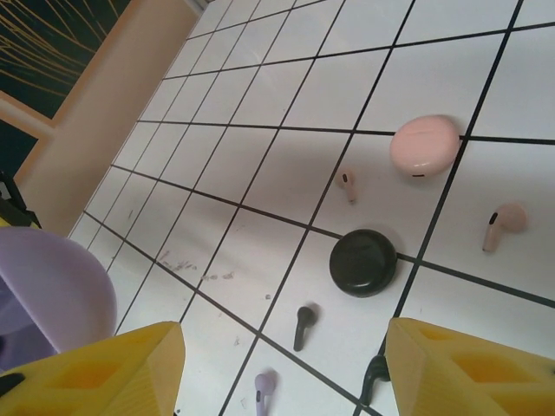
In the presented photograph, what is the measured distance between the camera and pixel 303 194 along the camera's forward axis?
1.063ft

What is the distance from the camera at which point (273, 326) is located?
0.28m

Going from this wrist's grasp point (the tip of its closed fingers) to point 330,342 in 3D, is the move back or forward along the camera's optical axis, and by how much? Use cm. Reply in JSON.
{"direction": "forward", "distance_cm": 15.3}

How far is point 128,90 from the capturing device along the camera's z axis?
2.314ft

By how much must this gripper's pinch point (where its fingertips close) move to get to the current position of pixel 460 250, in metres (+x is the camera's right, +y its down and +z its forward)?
(0.117, -0.009, 0.128)

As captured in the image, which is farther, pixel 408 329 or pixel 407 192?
pixel 407 192

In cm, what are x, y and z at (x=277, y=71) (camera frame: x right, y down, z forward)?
(0.1, -18.2, 44.4)

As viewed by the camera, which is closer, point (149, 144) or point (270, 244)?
point (270, 244)

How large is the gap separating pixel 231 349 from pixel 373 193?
17.9cm

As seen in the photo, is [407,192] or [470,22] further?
[470,22]

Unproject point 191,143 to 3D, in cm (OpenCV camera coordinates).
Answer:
(-12.5, -10.0, 49.9)

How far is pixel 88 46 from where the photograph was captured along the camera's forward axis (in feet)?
2.12

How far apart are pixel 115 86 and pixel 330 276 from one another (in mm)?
637

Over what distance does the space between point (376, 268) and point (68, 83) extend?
26.53 inches

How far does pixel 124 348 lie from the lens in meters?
0.07

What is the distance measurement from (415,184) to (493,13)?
0.540 feet

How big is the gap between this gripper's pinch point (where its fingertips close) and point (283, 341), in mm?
189

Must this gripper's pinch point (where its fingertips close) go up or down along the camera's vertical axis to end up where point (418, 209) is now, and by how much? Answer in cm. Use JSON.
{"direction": "up", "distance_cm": 3.6}

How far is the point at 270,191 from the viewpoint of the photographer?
35.4 cm

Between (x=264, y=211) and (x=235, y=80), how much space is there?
0.25 m

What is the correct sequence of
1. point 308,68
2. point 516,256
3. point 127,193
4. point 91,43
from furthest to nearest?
point 91,43
point 127,193
point 308,68
point 516,256

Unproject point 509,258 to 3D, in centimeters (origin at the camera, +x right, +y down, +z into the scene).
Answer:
(13.8, 2.8, 20.2)

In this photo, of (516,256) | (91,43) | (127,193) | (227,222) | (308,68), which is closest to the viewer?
(516,256)

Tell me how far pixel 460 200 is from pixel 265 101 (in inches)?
10.76

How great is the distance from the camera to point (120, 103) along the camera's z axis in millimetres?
699

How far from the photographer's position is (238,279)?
0.33m

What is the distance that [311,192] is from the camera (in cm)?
31.8
